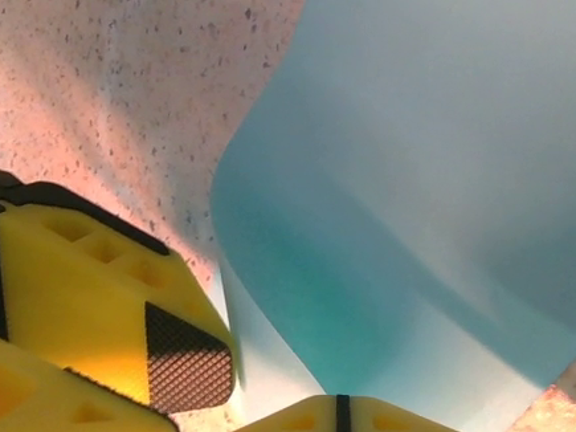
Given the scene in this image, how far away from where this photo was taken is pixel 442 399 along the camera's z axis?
114 millimetres

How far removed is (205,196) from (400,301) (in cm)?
7.9

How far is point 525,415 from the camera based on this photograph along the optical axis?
99 millimetres

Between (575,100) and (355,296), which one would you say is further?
(355,296)

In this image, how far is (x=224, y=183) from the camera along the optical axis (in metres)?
0.164

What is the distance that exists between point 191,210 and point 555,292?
0.399ft

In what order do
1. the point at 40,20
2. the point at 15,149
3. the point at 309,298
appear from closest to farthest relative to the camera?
the point at 309,298 → the point at 40,20 → the point at 15,149

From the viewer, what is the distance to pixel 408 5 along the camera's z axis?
0.349 ft

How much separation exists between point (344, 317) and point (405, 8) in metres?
0.075

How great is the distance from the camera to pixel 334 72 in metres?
0.124

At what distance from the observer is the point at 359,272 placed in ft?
0.418

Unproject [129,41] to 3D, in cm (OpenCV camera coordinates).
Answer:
(-5.7, -6.3, 19.4)

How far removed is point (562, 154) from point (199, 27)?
0.377 ft

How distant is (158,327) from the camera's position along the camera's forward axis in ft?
0.377

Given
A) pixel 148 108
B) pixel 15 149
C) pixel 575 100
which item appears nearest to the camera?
pixel 575 100

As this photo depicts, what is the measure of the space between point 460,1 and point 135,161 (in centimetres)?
14.1

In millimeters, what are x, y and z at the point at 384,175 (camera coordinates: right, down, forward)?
(22, -9, 117)

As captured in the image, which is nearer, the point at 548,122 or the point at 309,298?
the point at 548,122

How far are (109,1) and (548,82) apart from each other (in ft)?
0.551

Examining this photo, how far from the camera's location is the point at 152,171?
19.6 centimetres

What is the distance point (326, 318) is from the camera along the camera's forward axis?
0.138m

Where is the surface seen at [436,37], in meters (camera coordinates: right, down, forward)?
(0.030, -0.036, 0.103)

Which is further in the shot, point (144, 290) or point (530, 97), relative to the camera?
point (144, 290)
